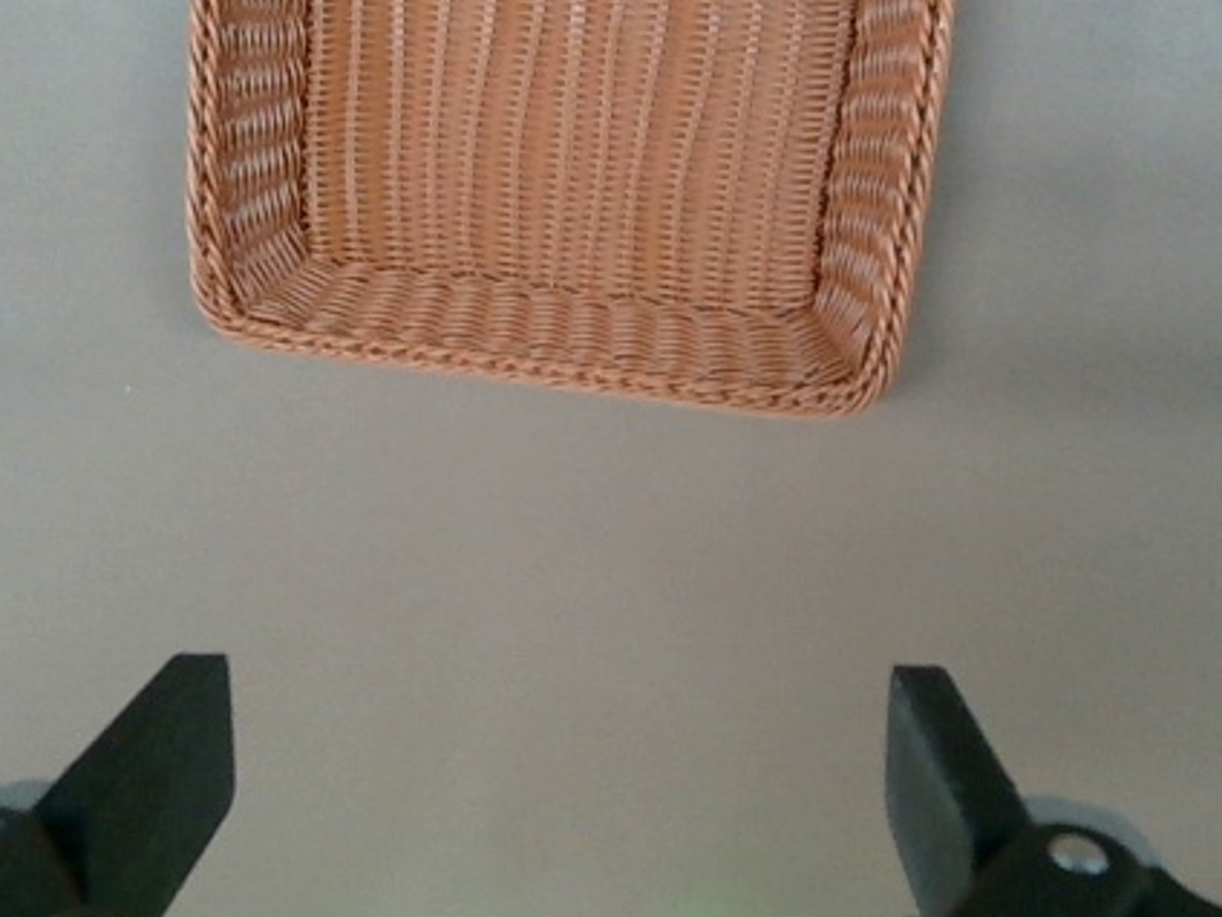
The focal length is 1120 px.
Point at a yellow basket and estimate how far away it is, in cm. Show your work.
Location: (554, 116)
Endpoints: (190, 72), (928, 161)
Span in the image = √((928 - 190)² + (161 - 72)²) = 743 px
Real span ≈ 34.3 cm
Distance from the camera = focal length · real span / span in the image = 1120 · 34.3 / 743 = 51.7 cm
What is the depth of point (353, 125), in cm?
57.6
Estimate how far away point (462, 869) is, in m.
0.670
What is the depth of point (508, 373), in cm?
54.2
